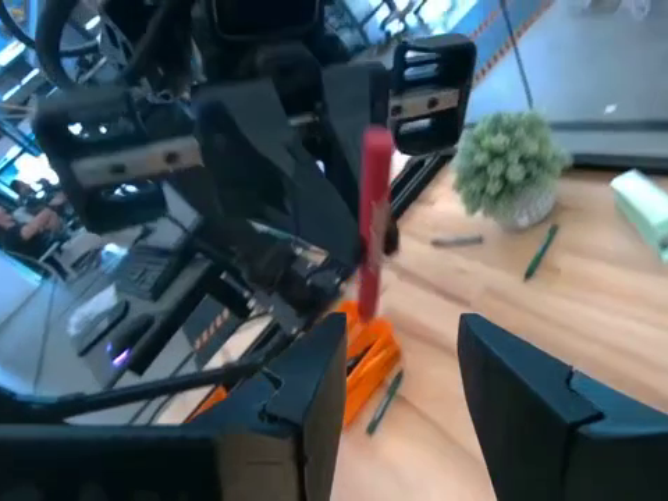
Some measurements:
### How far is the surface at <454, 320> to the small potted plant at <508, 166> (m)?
~0.203 metres

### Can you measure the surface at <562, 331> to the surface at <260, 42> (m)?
~0.421 metres

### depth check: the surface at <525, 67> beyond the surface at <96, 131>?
yes

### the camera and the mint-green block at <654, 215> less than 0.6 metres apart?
yes

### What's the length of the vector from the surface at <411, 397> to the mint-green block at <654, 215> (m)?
~0.327 metres

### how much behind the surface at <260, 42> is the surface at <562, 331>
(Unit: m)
~0.268 metres

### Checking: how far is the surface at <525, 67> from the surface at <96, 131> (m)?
~3.072 metres

